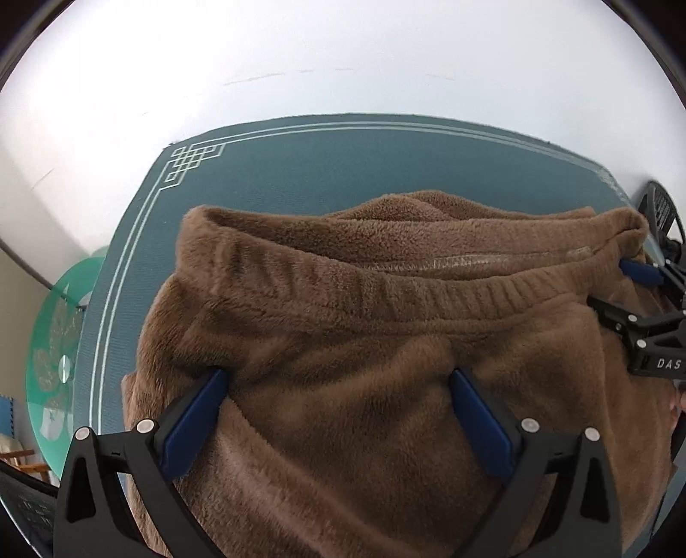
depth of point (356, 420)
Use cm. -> 9.3 cm.
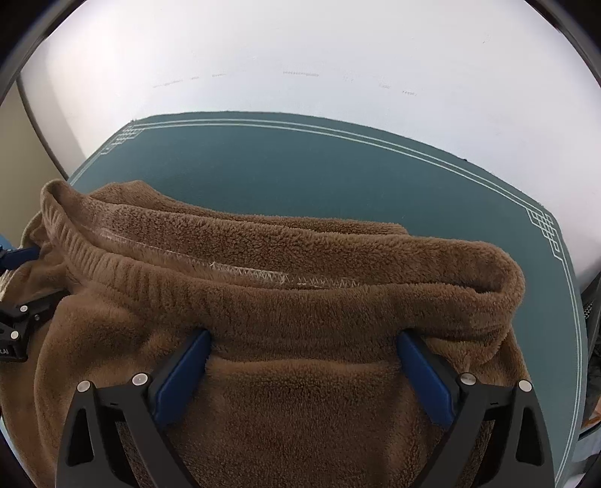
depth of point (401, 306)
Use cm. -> 10.1 cm.
